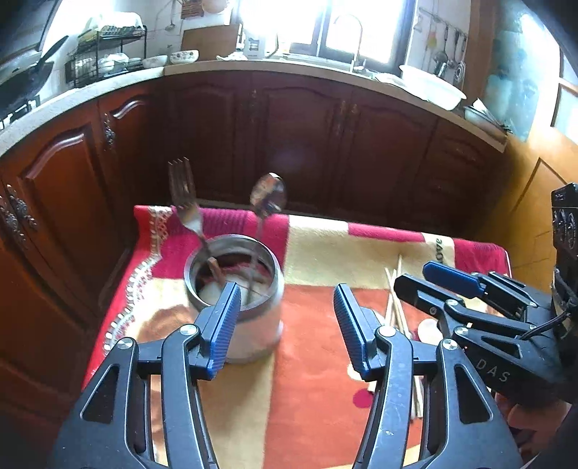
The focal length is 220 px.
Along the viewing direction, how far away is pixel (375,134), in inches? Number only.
32.1
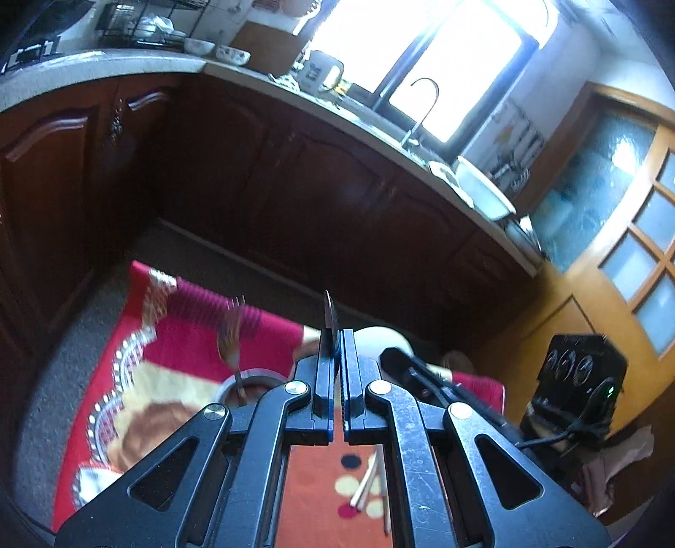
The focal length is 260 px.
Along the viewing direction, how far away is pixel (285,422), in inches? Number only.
2.7
